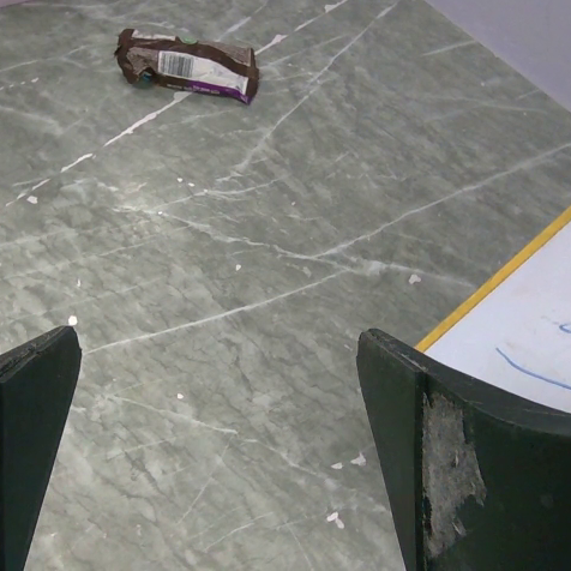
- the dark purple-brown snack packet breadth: 1.7 inches
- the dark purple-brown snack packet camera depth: 16.3 inches
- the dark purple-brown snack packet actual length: 5.1 inches
